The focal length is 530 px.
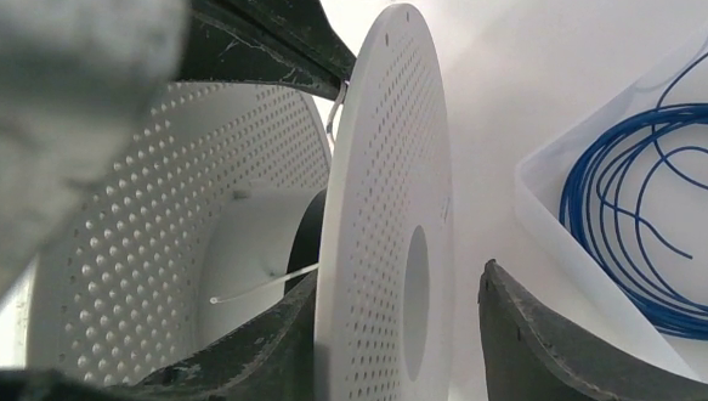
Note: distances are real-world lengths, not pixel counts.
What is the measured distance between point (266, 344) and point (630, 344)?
0.737ft

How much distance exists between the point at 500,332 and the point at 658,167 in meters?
0.210

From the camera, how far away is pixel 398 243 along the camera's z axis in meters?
0.134

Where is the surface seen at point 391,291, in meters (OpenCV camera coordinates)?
(0.010, 0.023, 0.130)

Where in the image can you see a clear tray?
(541,181)

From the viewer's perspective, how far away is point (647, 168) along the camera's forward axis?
266 mm

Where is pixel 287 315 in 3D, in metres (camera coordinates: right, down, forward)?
(-0.013, 0.022, 0.103)

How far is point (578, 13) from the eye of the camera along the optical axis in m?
0.311

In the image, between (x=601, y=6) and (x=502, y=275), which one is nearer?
(x=502, y=275)

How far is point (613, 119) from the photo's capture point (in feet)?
0.924

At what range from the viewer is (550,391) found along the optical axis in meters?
0.071

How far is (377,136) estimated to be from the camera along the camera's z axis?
121 millimetres

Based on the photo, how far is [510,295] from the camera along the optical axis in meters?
0.110

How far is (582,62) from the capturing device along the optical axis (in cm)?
30.0

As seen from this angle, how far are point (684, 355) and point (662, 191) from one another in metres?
0.084

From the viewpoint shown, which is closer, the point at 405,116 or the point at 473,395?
the point at 405,116

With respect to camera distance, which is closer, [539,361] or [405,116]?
[539,361]

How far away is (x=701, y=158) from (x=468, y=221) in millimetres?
129
